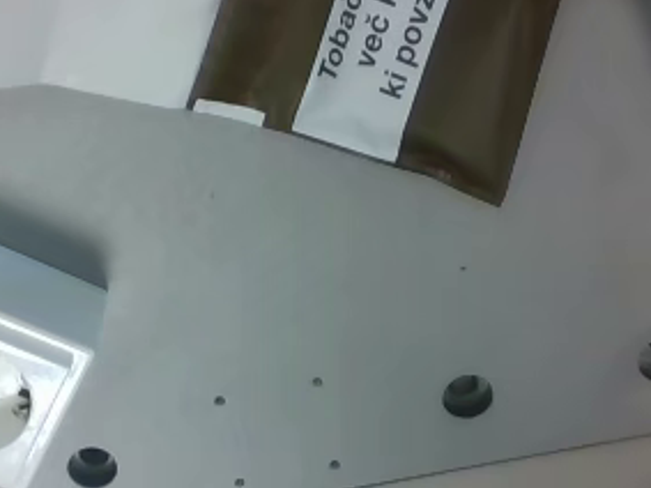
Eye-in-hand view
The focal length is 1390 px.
the plate seen at <468, 394> range from camera: 507 mm
the spot at pixel <364, 436> range from camera: 511 mm
the spot at pixel <357, 295> depth (from camera): 487 mm
viewer distance to the spot at pixel <585, 116>: 467 mm
the spot at pixel <263, 348> z distance from camera: 493 mm
